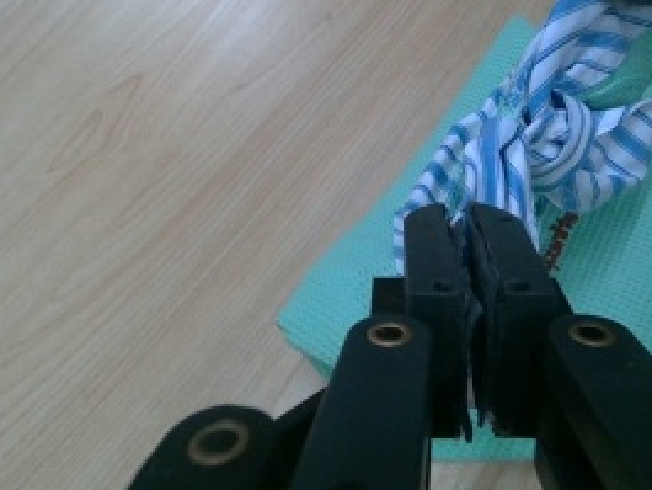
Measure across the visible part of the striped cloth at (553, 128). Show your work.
Real span ≈ 4.8 cm
Edges: (498, 87), (628, 185)
Span in the image = √((628 − 498)² + (185 − 87)²) = 163 px
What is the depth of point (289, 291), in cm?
20.1
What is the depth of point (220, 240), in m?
0.213
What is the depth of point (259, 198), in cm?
22.0
